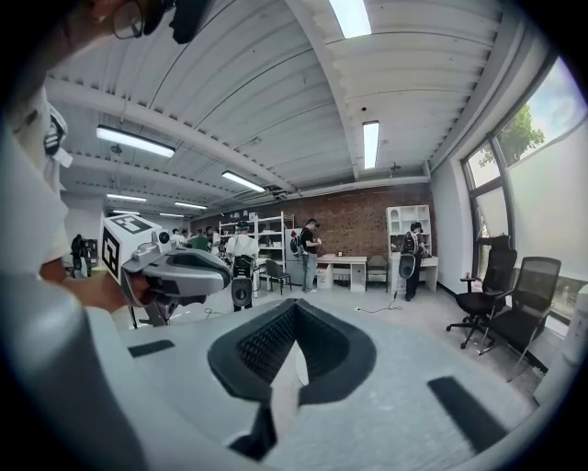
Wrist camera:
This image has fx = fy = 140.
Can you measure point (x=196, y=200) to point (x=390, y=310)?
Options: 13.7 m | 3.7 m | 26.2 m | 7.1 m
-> 7.1 m
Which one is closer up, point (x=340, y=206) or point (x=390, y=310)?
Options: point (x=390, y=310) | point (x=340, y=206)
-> point (x=390, y=310)
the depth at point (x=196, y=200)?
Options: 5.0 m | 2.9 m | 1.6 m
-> 5.0 m
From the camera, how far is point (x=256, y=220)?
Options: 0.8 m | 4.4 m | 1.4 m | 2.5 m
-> 4.4 m
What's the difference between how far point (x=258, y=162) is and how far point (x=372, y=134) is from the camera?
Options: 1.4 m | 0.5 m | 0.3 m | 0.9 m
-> 1.4 m
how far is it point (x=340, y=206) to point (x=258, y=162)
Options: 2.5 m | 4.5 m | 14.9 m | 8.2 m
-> 2.5 m
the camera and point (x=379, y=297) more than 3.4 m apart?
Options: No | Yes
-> No
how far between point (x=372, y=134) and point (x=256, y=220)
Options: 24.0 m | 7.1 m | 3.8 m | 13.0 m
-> 3.8 m
